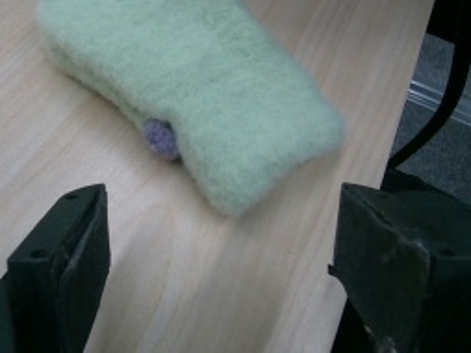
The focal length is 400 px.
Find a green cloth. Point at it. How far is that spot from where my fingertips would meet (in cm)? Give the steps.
Where the fingertips would meet: at (227, 209), depth: about 11.4 cm
Green cloth: at (156, 38), depth: about 13.3 cm
Forward = object depth - fingertip depth = 13.3 - 11.4 = 1.9 cm
Right of the fingertips: about -2.2 cm
Down from the fingertips: about -5.5 cm
Total distance = sqrt(forward^2 + right^2 + down^2) = sqrt(1.9^2 + (-2.2)^2 + (-5.5)^2) = 6.2 cm
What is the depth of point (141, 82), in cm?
12.4
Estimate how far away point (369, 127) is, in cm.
16.1
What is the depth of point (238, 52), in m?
0.135
